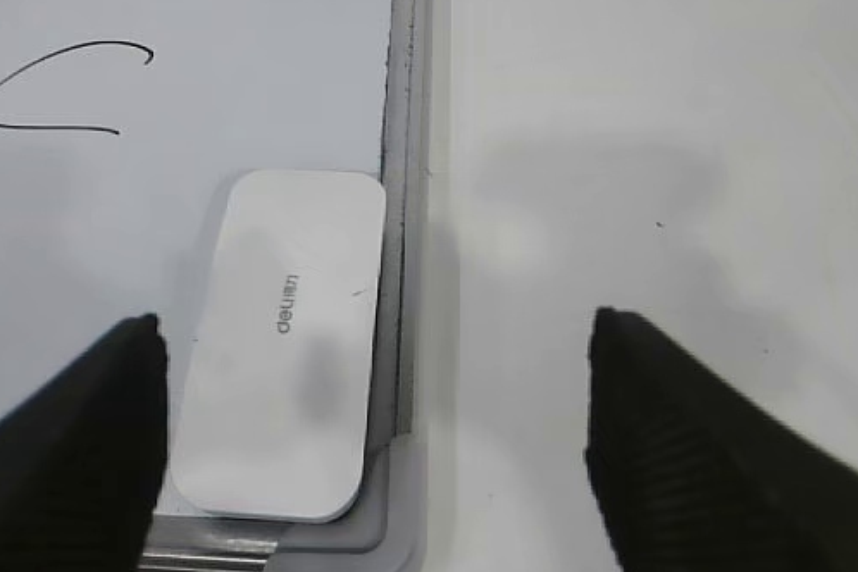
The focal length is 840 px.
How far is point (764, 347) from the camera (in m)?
0.32
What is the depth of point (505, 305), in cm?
33.2
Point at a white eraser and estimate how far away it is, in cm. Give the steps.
Location: (278, 341)
Endpoints: (195, 334), (373, 351)
Size in the image = sqrt((373 - 195)^2 + (351 - 334)^2) = 179 px
True size: about 6.1 cm
Depth = focal length * true size / size in the image = 840 * 6.1 / 179 = 28.6 cm
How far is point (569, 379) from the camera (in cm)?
31.4
